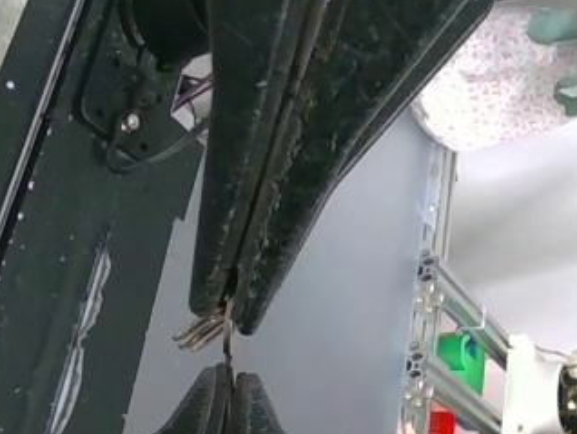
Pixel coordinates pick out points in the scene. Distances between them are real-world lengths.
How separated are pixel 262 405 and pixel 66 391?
32.8 cm

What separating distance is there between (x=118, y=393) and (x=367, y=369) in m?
0.342

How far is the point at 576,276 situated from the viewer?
5.285 ft

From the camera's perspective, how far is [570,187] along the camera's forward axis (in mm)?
1343

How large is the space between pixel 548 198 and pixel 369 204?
0.736 m

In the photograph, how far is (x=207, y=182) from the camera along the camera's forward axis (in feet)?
0.343

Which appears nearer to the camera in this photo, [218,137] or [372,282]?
[218,137]

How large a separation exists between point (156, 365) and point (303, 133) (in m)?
0.407

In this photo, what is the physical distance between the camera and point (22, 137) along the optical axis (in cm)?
42.5

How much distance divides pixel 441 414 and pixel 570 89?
0.495 m

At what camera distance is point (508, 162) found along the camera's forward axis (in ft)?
4.301

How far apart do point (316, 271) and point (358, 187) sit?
0.420 ft

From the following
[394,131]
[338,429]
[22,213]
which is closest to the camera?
[22,213]

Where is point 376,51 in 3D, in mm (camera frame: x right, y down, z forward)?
(11, -20, 89)

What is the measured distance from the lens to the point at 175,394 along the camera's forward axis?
0.487 meters

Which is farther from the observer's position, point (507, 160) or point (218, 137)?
point (507, 160)

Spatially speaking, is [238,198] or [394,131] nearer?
[238,198]

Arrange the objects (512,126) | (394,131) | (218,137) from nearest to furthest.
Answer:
(218,137), (394,131), (512,126)

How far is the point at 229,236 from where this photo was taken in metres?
0.108

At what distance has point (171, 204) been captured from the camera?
1.675 feet

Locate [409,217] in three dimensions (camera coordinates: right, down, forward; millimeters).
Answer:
(142, 2, 852)

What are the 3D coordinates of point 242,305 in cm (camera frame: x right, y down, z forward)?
(-0.8, 1.5, 11.5)

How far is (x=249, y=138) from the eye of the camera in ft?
0.323
